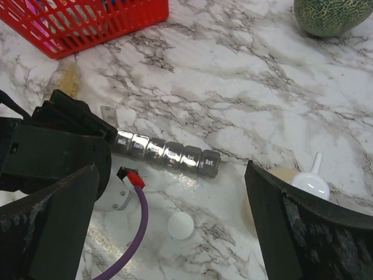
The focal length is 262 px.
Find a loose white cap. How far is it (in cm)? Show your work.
Location: (180, 224)
Edges: (176, 238), (185, 212)
Apparent size = √((185 − 176)² + (238 − 212)²) = 28 px
Actual size ≈ 3.8 cm
Depth = focal length × actual size / apparent size = 262 × 3.8 / 28 = 35.6 cm
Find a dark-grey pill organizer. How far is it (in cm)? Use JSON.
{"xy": [166, 152], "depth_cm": 40.1}
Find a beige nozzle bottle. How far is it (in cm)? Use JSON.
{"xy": [312, 184], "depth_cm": 19.8}
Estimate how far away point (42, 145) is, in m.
0.192
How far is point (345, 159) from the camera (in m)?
0.388
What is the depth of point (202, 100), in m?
0.453
